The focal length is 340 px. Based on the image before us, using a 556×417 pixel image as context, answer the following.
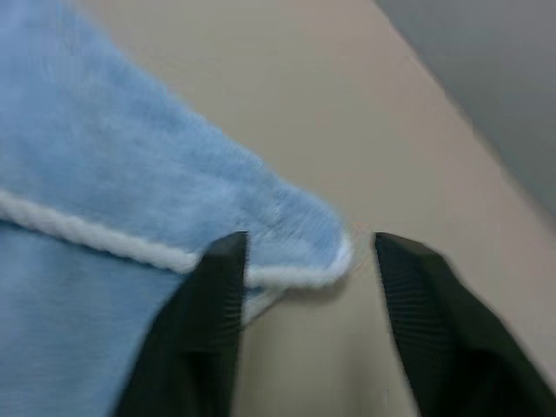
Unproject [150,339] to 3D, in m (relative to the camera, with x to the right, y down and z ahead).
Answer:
(-0.024, 0.025, 0.065)

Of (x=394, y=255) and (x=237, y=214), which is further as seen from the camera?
(x=237, y=214)

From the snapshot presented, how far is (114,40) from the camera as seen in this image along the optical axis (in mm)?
160

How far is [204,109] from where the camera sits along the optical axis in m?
0.16

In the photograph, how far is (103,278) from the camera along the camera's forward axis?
0.11 m

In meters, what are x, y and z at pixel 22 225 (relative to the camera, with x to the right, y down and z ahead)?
(-0.077, 0.005, 0.103)

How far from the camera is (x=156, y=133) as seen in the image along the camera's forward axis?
0.14m

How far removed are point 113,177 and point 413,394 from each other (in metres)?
0.11

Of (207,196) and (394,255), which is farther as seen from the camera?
(207,196)

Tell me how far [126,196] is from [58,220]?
0.072ft

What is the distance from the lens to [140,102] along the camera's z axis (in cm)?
14.5

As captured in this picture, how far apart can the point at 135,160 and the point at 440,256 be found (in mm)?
109

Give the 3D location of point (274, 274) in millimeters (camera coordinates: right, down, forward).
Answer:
(0, 24, 123)

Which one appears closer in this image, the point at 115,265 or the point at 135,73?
the point at 115,265

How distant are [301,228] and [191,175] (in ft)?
0.16

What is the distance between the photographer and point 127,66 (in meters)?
0.15

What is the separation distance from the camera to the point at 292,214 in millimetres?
140

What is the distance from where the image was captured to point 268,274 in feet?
0.40

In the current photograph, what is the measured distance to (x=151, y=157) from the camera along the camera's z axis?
0.13m

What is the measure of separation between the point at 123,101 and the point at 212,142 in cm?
4.1

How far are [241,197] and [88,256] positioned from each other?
5.8cm
